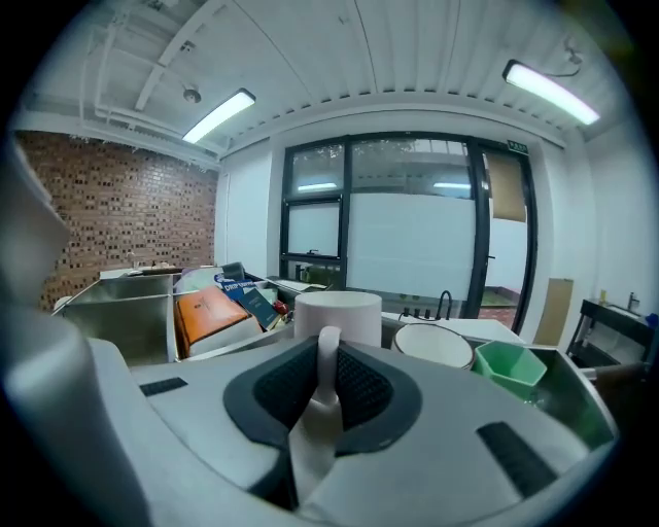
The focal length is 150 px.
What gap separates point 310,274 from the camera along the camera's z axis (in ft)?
5.625

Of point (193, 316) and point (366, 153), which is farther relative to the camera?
point (366, 153)

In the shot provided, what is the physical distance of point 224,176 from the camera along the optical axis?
2.336 metres

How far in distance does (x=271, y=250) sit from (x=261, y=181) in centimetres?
103.3

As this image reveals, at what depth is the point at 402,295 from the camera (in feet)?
6.012

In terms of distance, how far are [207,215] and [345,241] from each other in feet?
8.257

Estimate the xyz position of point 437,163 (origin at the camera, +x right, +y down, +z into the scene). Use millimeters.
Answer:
(1372, -1197, 1527)

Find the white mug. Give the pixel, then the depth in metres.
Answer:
[338, 311], 0.108 metres

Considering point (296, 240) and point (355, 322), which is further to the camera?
point (296, 240)

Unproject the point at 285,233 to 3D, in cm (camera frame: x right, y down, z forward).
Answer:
(-63.8, -38.2, 228.5)

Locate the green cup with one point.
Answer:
[513,369]

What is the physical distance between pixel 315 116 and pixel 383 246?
187.2cm

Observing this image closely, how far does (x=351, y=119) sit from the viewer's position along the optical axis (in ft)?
4.997

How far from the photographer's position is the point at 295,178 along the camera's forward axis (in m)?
2.196

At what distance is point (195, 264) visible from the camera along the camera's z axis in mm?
2221

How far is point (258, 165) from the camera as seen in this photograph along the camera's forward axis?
2.029m

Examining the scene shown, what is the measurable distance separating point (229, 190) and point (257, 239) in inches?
45.44

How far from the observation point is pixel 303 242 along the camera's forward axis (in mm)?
2234

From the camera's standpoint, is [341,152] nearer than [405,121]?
No
